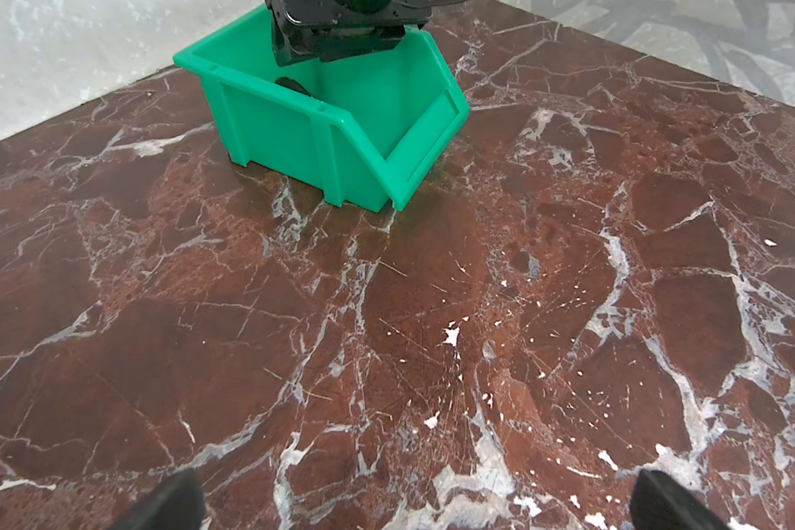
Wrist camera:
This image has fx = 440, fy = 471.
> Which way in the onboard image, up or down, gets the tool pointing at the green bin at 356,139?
Up.
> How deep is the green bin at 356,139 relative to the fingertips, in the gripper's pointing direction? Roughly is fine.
Roughly 21 cm.
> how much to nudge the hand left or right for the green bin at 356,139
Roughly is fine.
3 cm left.
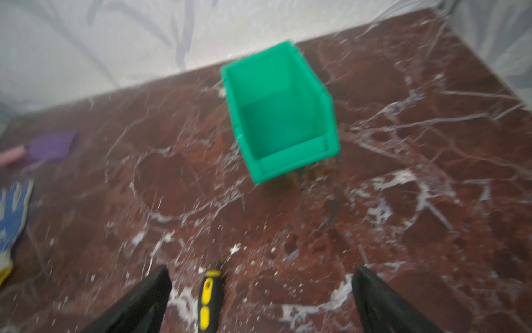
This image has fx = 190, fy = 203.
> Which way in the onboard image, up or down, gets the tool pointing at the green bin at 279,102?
Up.
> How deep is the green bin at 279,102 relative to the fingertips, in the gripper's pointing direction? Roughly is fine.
Roughly 29 cm.
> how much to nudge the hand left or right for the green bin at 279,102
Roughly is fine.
4 cm right.
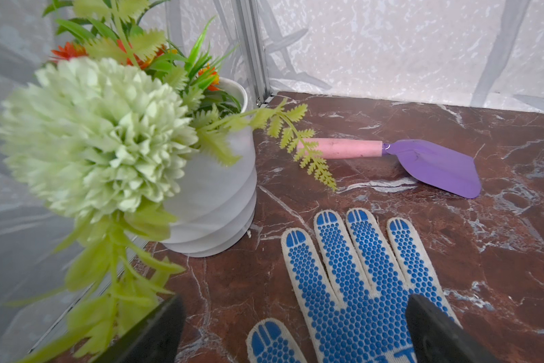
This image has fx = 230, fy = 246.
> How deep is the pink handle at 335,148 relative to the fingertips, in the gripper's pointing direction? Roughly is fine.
Roughly 20 cm.
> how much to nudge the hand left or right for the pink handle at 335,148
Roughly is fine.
5 cm right.
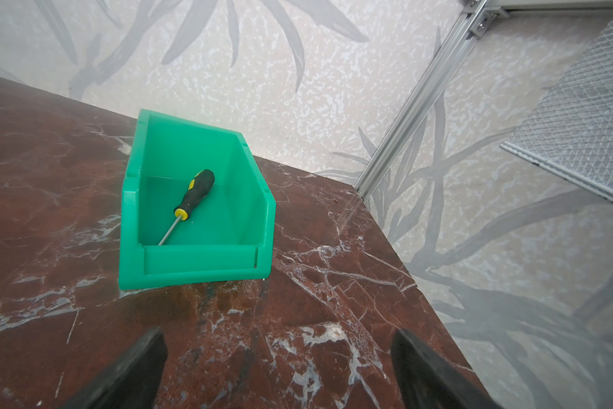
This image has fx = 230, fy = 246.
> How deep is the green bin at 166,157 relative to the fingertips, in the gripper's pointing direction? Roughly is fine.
Roughly 23 cm.
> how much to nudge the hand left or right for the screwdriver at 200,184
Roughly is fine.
9 cm left.
